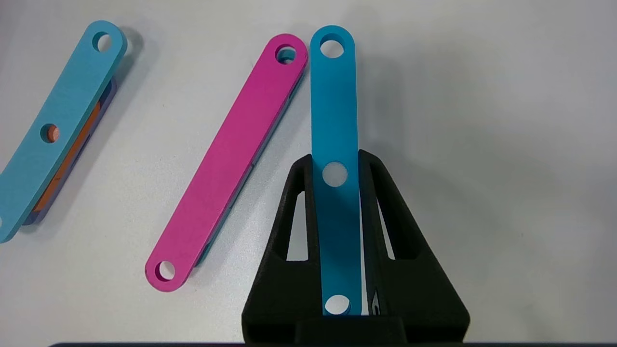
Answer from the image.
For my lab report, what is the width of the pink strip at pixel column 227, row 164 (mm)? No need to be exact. Somewhere near 21 millimetres.
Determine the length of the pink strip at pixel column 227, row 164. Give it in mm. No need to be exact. Roughly 130 millimetres.
